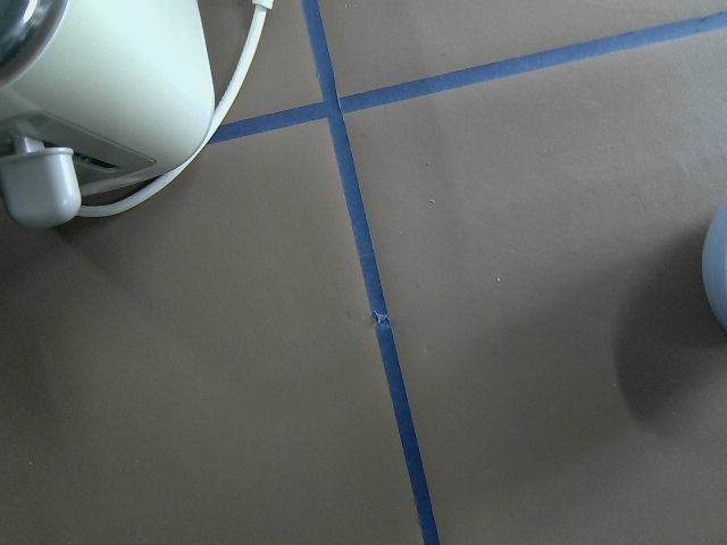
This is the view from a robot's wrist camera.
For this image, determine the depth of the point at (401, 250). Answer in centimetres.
Maybe 32.5 cm.
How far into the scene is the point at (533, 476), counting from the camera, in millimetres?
327 mm from the camera.
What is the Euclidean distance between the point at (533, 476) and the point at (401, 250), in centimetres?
It's about 16.2 cm.
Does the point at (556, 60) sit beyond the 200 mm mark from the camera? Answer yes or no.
Yes
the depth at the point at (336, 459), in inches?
12.9 in or so.
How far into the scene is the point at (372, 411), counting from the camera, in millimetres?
I'd estimate 327 mm.
